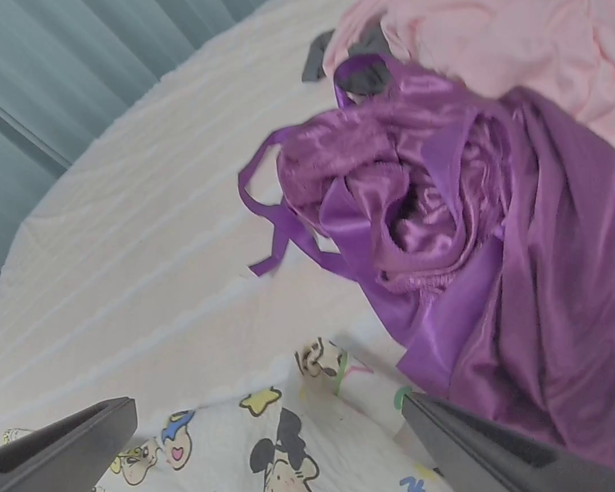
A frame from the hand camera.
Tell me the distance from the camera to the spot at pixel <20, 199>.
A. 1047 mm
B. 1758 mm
A. 1047 mm
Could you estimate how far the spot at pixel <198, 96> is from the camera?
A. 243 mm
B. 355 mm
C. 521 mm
C. 521 mm
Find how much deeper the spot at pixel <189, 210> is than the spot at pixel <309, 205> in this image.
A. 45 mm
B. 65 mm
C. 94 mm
C. 94 mm
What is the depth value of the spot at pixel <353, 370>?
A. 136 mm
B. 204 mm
A. 136 mm
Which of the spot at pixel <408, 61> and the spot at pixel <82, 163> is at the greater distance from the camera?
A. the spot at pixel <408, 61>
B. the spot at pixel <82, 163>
B. the spot at pixel <82, 163>
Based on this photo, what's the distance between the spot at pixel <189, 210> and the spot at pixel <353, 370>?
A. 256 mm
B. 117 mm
A. 256 mm
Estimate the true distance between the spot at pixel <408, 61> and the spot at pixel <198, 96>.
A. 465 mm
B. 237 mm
A. 465 mm
